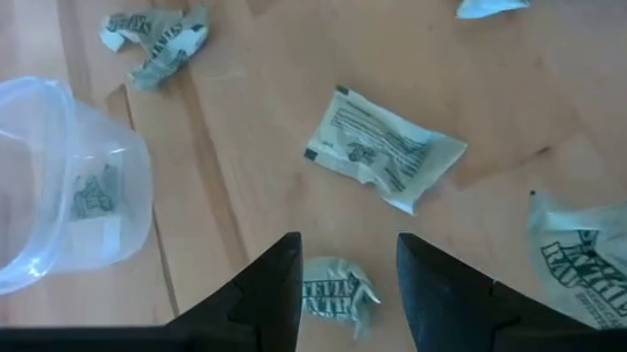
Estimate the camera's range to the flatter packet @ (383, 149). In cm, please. 14.1cm.
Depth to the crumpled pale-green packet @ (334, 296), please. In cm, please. 13.4cm.
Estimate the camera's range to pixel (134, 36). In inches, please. 8.3in.
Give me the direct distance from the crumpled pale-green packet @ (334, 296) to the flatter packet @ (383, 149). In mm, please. 57mm.
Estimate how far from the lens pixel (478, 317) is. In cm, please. 6.2cm.
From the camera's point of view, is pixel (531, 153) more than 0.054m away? Yes.
